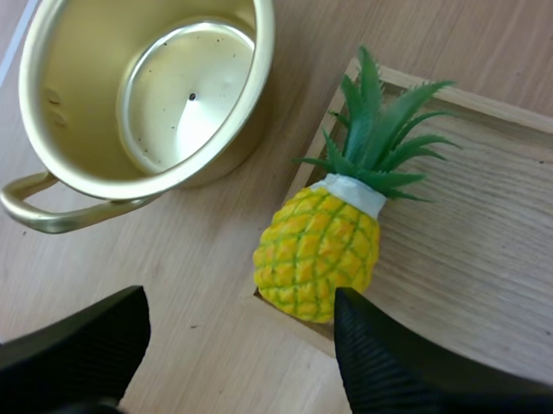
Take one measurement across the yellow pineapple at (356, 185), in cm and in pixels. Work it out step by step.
Real size: about 12.1 cm
Edges: (285, 312), (410, 90)
Apparent size = sqrt((410 - 285)^2 + (312 - 90)^2) = 255 px
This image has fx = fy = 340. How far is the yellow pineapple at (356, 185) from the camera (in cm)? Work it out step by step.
Distance = focal length * real size / apparent size = 340 * 12.1 / 255 = 16.1 cm
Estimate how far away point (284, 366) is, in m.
0.213
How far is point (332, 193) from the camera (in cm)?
15.8
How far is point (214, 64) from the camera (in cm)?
24.6
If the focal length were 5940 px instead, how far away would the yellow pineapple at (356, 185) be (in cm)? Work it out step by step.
Distance = focal length * real size / apparent size = 5940 * 12.1 / 255 = 281.9 cm
